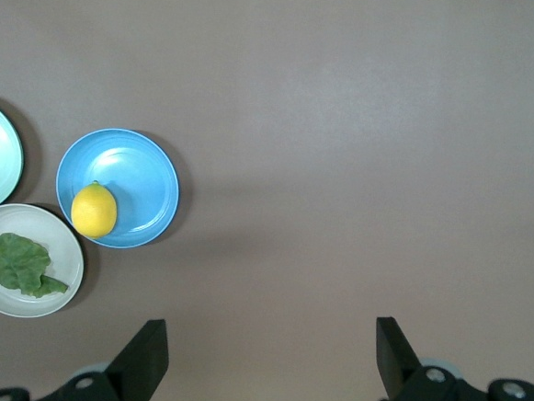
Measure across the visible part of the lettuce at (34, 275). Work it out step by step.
Actual span ~ 9.5 cm
Opposite edges: (34, 241), (34, 295)
Apparent span = 295 - 241 = 54 px
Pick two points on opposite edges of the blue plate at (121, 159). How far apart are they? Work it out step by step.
Actual span ~ 20.4 cm
Opposite edges: (69, 148), (167, 226)
Apparent span = sqrt((167 - 69)**2 + (226 - 148)**2) = 125 px
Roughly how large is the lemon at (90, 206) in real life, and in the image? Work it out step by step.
Actual span ~ 7.8 cm
Opposite edges: (80, 191), (108, 233)
Apparent span = sqrt((108 - 80)**2 + (233 - 191)**2) = 50 px
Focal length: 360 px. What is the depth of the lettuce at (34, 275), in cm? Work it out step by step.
Distance from the camera = focal length * actual span / apparent span = 360 * 9.5 / 54 = 63.3 cm
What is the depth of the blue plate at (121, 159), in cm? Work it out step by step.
Distance from the camera = focal length * actual span / apparent span = 360 * 20.4 / 125 = 58.8 cm
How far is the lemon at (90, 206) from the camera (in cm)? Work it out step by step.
Distance from the camera = focal length * actual span / apparent span = 360 * 7.8 / 50 = 56.2 cm
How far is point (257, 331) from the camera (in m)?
0.652
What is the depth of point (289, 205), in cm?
62.1
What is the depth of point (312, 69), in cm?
59.0
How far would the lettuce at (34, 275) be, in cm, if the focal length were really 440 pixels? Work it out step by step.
Distance from the camera = focal length * actual span / apparent span = 440 * 9.5 / 54 = 77.4 cm
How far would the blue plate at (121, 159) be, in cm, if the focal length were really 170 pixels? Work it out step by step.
Distance from the camera = focal length * actual span / apparent span = 170 * 20.4 / 125 = 27.7 cm
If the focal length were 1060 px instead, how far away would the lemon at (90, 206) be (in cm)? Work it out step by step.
Distance from the camera = focal length * actual span / apparent span = 1060 * 7.8 / 50 = 165.4 cm
